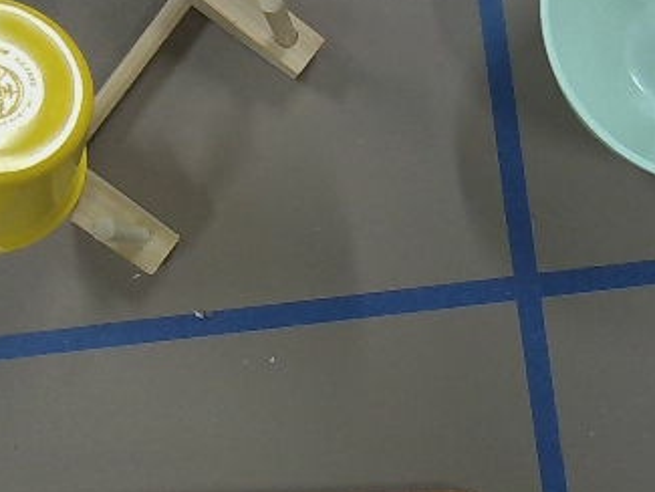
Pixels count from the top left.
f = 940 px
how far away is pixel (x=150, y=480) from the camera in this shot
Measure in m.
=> That's 0.393 m.
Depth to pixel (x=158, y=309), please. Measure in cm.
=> I'd say 39.7 cm.
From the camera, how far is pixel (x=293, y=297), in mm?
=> It's 392 mm away.
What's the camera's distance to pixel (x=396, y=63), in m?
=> About 0.393 m.
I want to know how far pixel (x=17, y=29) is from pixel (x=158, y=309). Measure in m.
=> It comes to 0.137 m.
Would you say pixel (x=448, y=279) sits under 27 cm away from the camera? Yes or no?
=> no
